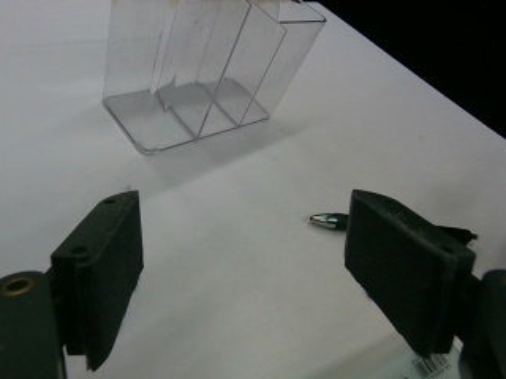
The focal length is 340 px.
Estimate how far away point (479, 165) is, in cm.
37.4
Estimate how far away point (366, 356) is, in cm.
17.8
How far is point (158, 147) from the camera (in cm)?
21.9
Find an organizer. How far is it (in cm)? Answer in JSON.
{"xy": [200, 71], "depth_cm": 18.7}
